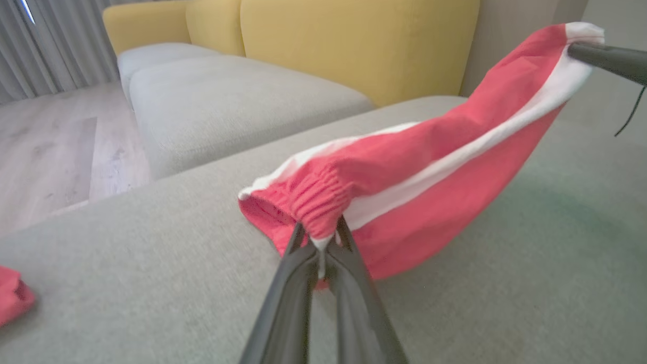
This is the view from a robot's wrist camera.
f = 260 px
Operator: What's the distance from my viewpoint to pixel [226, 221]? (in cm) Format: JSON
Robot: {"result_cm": 23.0}
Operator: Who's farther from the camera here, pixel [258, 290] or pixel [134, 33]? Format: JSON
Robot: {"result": "pixel [134, 33]"}
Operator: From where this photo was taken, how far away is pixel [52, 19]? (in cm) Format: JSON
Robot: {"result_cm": 224.5}
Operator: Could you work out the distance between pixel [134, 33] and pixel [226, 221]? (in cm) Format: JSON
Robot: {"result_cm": 260.1}
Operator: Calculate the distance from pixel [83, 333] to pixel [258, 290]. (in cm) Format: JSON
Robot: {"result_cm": 11.0}
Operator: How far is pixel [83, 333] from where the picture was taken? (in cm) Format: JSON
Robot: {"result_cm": 14.8}
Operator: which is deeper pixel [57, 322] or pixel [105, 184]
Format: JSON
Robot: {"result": "pixel [105, 184]"}
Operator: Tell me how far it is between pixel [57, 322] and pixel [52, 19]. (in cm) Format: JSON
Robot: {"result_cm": 350.1}
